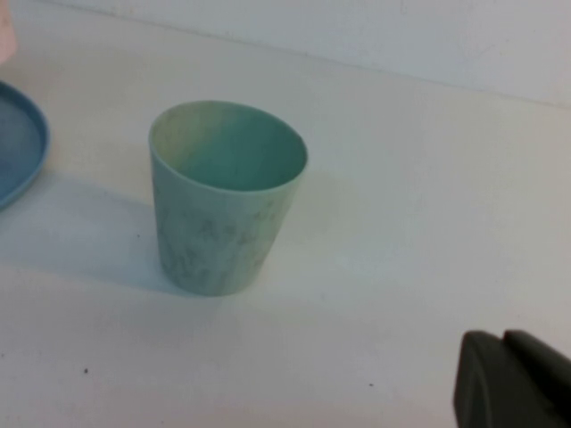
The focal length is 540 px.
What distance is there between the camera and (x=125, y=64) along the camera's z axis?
1.609 feet

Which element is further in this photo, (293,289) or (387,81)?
(387,81)

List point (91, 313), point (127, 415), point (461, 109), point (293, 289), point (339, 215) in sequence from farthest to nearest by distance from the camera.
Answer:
point (461, 109) → point (339, 215) → point (293, 289) → point (91, 313) → point (127, 415)

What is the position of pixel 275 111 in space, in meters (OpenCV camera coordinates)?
(-0.008, -0.103, 0.484)

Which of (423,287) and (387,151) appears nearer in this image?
(423,287)

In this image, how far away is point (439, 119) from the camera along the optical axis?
0.534 metres

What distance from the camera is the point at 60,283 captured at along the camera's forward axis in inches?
11.57

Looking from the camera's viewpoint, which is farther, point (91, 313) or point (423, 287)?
point (423, 287)

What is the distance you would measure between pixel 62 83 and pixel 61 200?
5.95 inches

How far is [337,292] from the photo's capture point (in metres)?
0.331

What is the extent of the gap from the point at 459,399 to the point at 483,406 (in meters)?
0.020

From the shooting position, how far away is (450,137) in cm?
51.1

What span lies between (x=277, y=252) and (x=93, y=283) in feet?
0.368

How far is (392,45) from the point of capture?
0.575 metres

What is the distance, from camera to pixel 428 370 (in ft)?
0.985

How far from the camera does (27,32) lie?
499mm

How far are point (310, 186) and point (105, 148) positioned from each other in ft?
0.498

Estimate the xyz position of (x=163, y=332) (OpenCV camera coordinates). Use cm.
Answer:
(-6.3, 5.6, 28.4)

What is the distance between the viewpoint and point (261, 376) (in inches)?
10.87

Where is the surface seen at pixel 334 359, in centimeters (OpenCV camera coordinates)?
(2.7, 7.3, 29.3)

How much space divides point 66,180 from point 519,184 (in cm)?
36.5

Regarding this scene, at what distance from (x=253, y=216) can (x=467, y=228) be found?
21.6 centimetres

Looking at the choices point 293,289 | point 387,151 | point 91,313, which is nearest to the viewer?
point 91,313
